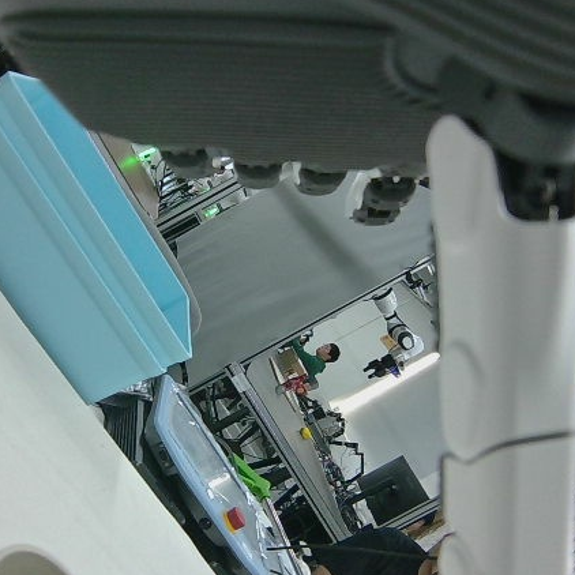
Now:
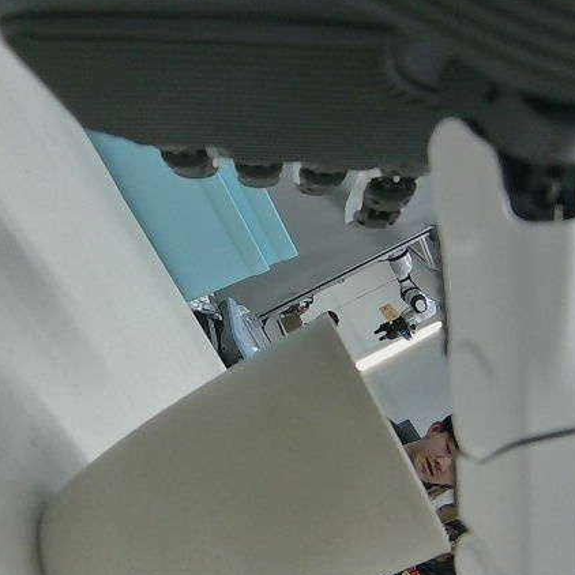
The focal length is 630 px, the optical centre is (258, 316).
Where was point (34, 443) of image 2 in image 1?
out of view
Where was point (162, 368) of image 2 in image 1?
[17, 502]
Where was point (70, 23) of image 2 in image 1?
on the gripper
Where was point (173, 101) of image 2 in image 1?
on the gripper
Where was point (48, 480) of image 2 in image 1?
out of view
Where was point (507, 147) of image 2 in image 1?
on the gripper
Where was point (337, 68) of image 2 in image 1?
on the gripper
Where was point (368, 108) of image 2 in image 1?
on the gripper
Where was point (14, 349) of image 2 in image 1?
out of view
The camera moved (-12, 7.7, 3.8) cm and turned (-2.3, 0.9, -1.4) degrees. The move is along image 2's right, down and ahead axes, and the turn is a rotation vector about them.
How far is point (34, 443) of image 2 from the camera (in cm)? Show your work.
Match in image 1: out of view, so can't triangulate
Depth by eye ~ 21.2 cm
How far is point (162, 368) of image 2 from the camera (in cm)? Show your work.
Match in image 1: (17, 502)
Lens distortion: small
Corrected for the turn = (17, 502) rotated by (2.3, -0.9, 1.4) degrees = (4, 470)
Parallax in x = 4 - 162 = -158 px
Pixels from centre = 4 - 258 = -254 px
Depth = (focal length * move right - pixels from centre * move ahead) / parallax = (630 * (-12) - (-254) * 3.8) / (-158) = (-7560 - (-965.2)) / (-158) = -6594.8 / (-158) = 41.7 cm
